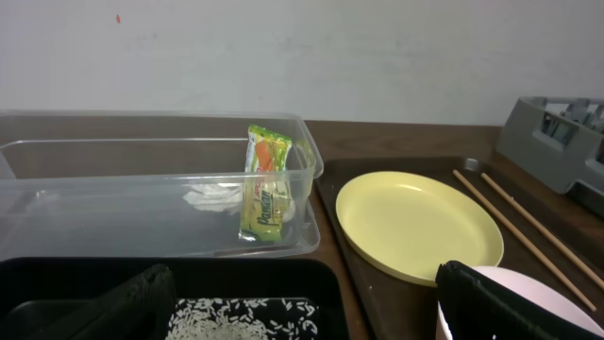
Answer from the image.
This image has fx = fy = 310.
Along the gripper's pointing direction, would the black tray located at <47, 284> lie beyond a 80 mm advance?
A) Yes
B) No
A
In the left-right direction, how far is the black tray located at <47, 284> from the fingers?
A) right: 203 mm
B) left: 203 mm
B
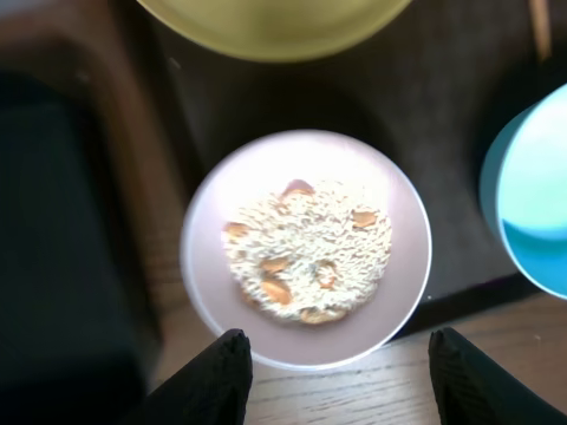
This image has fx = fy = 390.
Along the gripper's pointing direction, would the black tray located at <422, 92> lie beyond a 99 mm advance?
A) No
B) Yes
B
In the left-right direction, how far is the black tray located at <422, 92> from the fingers?
A) left: 49 mm
B) right: 49 mm
B
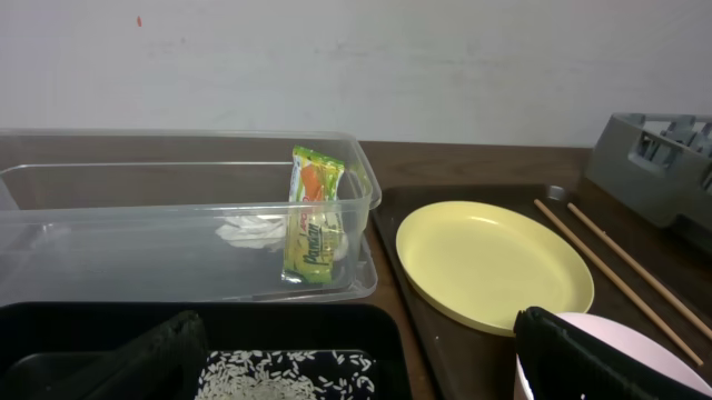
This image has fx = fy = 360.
Along the gripper's pointing direction, would the black tray located at <56, 333> lie beyond a 230 mm advance?
A) No
B) Yes
A
In the left-right direction, how far is the black tray located at <56, 333> from the fingers?
A) right: 203 mm
B) left: 203 mm
B
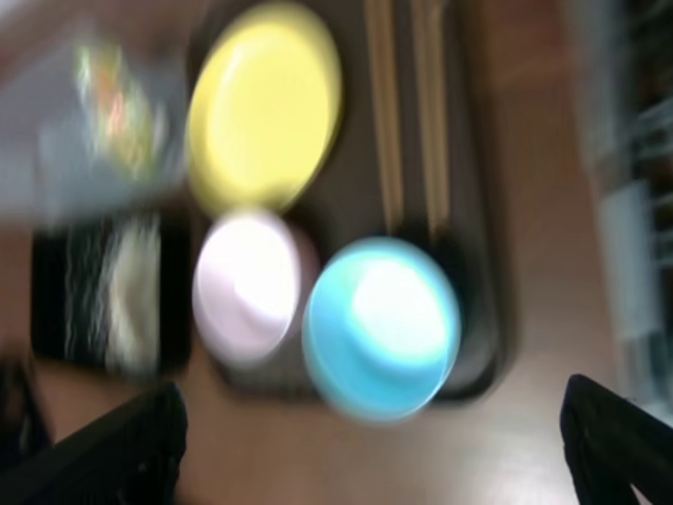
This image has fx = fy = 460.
Along the gripper's pointing direction, would the black tray located at <338, 215> lie beyond a 220 mm advance?
A) No
B) Yes
B
In the left-right direction, how far is the black tray located at <338, 215> from the fingers?
A) right: 24 mm
B) left: 24 mm
B
